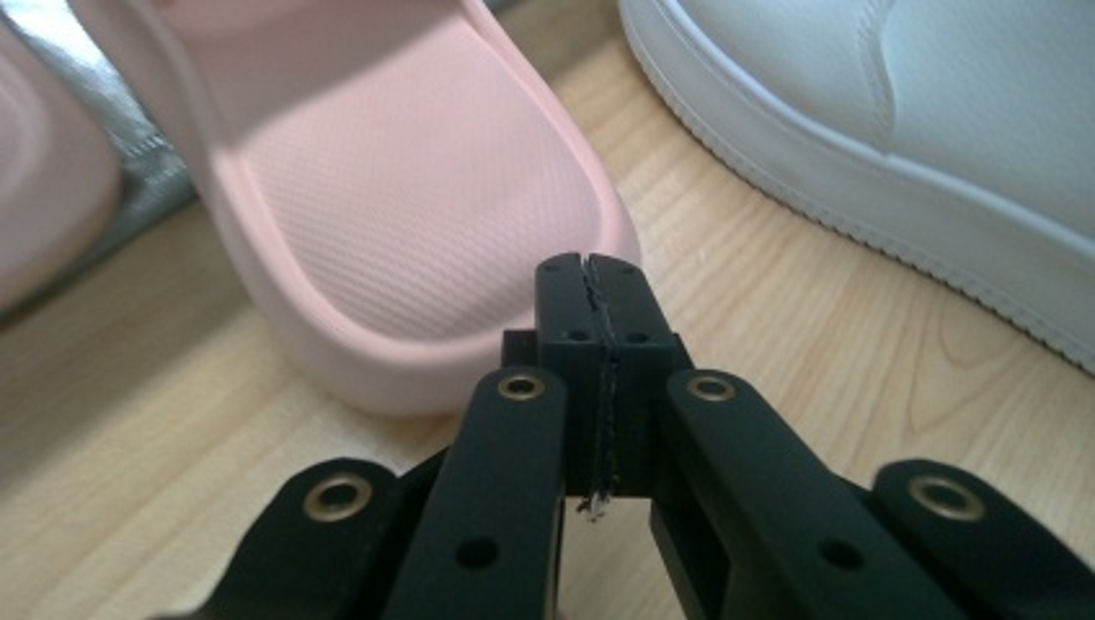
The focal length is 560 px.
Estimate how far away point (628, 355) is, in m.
0.080
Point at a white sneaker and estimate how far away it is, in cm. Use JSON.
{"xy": [900, 112], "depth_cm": 14.9}
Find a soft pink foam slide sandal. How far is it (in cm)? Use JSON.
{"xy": [396, 171], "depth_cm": 13.2}
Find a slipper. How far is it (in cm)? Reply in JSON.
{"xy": [58, 161], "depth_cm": 13.4}
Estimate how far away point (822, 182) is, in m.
0.172
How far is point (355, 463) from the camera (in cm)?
6.5
